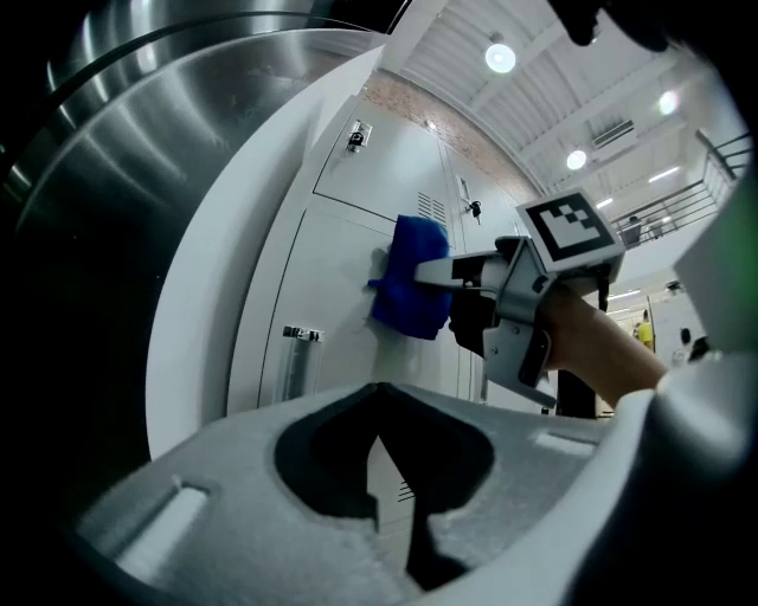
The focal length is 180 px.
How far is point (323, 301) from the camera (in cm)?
19.1
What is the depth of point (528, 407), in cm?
33.8
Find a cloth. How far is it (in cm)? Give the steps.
Location: (417, 310)
Edge pixels: (409, 217), (409, 335)
Size in the image = 335 - 217 = 118 px
True size ≈ 13.8 cm
Depth = focal length · true size / size in the image = 180 · 13.8 / 118 = 21.1 cm
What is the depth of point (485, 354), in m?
0.127
